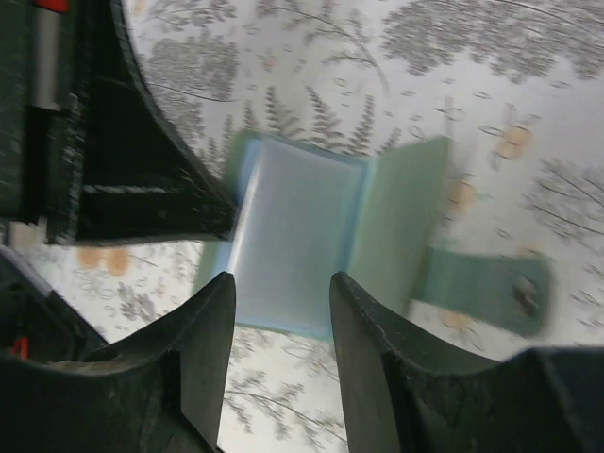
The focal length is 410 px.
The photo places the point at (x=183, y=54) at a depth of 323 millimeters.
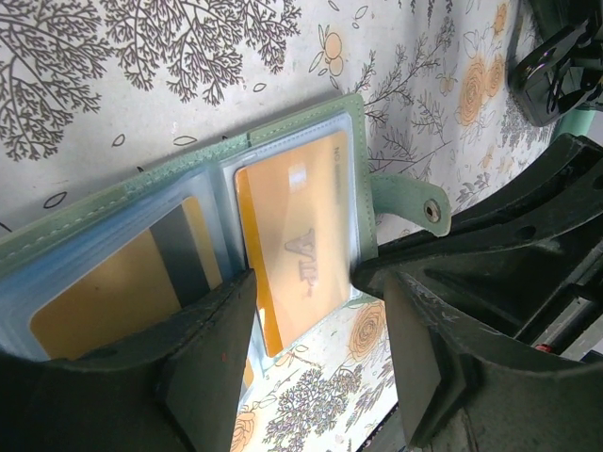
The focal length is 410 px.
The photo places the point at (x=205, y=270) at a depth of 128 millimeters.
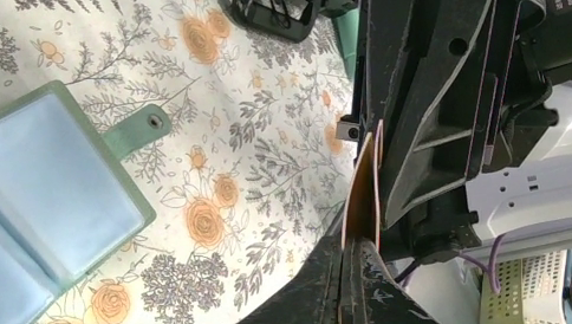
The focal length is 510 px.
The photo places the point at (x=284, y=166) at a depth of 532 millimeters.
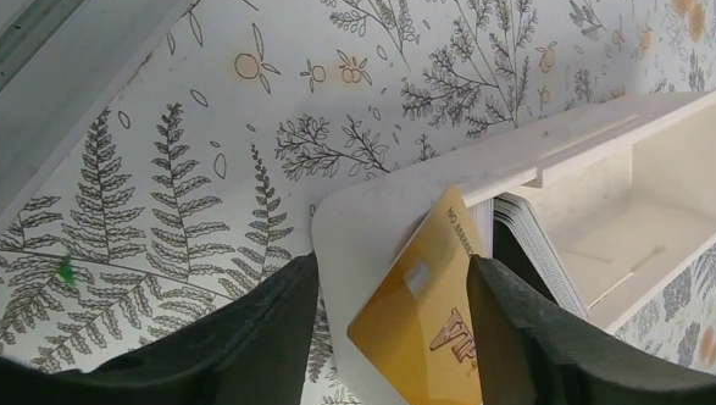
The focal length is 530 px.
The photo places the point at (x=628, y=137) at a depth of 213 millimeters.
